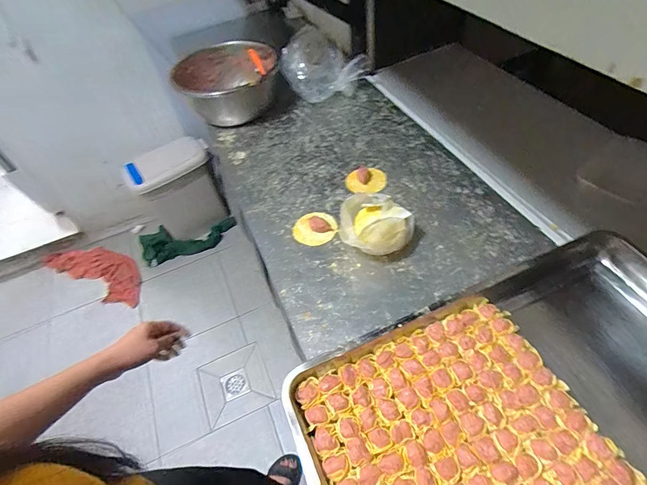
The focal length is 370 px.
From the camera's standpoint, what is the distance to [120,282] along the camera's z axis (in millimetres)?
1713

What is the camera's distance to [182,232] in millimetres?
1895

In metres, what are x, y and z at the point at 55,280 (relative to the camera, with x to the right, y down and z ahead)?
(-1.274, 0.181, 1.751)

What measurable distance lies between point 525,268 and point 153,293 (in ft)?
5.205

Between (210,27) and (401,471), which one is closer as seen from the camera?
(401,471)

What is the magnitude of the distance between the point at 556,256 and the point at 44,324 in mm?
1937

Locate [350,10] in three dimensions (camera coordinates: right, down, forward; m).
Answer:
(0.068, -0.587, 0.930)

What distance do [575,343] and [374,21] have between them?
2.767 feet

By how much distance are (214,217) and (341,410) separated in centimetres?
150.4

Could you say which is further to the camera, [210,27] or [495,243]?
[210,27]

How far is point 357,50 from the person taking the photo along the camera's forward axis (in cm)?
97.2

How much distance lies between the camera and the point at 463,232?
2.265ft

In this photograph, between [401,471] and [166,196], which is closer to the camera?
[401,471]

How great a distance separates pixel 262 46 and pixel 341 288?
0.746m

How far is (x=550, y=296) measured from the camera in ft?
1.900

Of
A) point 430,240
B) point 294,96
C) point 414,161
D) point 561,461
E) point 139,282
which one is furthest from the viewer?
point 139,282

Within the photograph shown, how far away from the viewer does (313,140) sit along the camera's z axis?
0.915 meters

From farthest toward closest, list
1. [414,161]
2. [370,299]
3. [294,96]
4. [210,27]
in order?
[210,27], [294,96], [414,161], [370,299]

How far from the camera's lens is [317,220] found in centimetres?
73.5

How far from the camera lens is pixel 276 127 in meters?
0.971

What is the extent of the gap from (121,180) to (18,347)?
846 millimetres

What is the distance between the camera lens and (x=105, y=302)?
65.36 inches

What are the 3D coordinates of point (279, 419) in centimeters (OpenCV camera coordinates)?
(-15.5, 62.2, 129.1)
